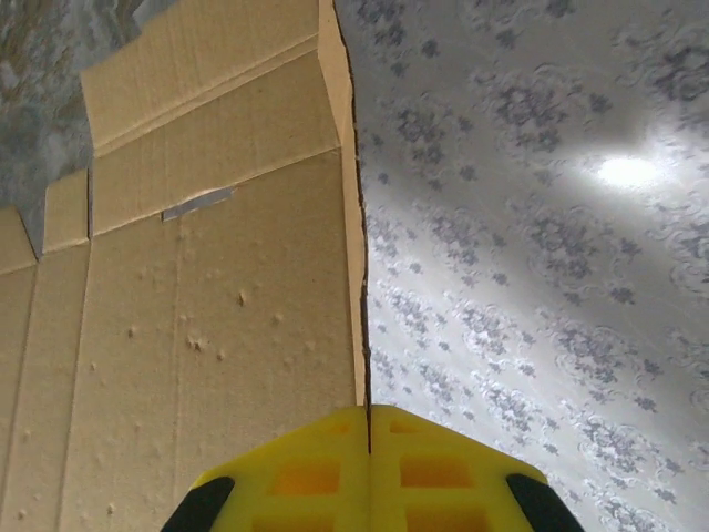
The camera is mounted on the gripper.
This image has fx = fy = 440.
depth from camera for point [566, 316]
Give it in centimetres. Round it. 31
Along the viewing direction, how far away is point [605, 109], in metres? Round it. 0.23
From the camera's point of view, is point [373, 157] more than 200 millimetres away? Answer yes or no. Yes.
